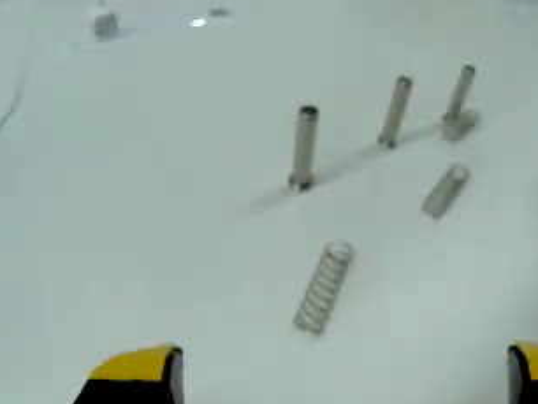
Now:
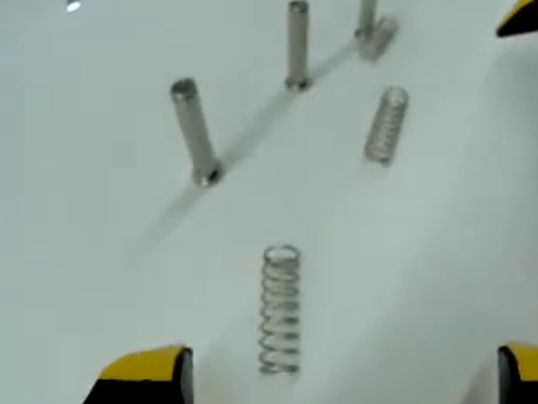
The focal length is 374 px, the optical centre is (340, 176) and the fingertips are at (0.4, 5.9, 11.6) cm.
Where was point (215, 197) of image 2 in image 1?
[300, 202]
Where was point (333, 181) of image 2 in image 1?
[392, 219]
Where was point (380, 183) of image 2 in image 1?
[428, 230]
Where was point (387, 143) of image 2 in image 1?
[442, 204]
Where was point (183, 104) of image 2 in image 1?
[305, 123]
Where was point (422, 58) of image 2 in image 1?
[492, 150]
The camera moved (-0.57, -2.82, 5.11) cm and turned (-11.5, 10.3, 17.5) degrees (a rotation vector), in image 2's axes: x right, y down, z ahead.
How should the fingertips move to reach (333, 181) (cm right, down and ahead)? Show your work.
In image 1: (392, 219)
Lens distortion: small
Corrected for the turn = (392, 219) rotated by (11.5, -10.3, -17.5) degrees = (324, 137)
Disparity in y = 137 - 181 = -44 px
Pixels from centre = 137 - 176 = -39 px
Depth = (focal length * move down - pixels from centre * move ahead) / disparity = (374 * (-2.82) - (-39) * 5.11) / (-44) = (-1054.68 - (-199.29)) / (-44) = -855.39 / (-44) = 19.4 cm
Right of the camera = (x - centre x) * depth / focal length = (333 - 340) * 19.4 / 374 = -0.4 cm
Down from the camera = (y - centre y) * depth / focal length = (181 - 176) * 19.4 / 374 = 0.3 cm
From the fingertips = (right, down, depth) - fingertips = (-0.4, 0.3, 19.4) - (0.4, 5.9, 11.6) = (-0.8, -5.6, 7.8) cm
If I closed now, would that point be between the fingertips? no
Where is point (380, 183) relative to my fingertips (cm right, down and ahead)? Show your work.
In image 1: (428, 230)
Lens distortion: small
Corrected for the turn = (428, 230) rotated by (11.5, -10.3, -17.5) degrees = (360, 137)
Disparity in y = 137 - 183 = -46 px
Pixels from centre = 137 - 176 = -39 px
Depth = (focal length * move down - pixels from centre * move ahead) / disparity = (374 * (-2.82) - (-39) * 5.11) / (-46) = (-1054.68 - (-199.29)) / (-46) = -855.39 / (-46) = 18.6 cm
Right of the camera = (x - centre x) * depth / focal length = (380 - 340) * 18.6 / 374 = 2.0 cm
Down from the camera = (y - centre y) * depth / focal length = (183 - 176) * 18.6 / 374 = 0.3 cm
From the fingertips = (right, down, depth) - fingertips = (2.0, 0.3, 18.6) - (0.4, 5.9, 11.6) = (1.6, -5.6, 7.0) cm
If I closed now, would that point be between the fingertips? no
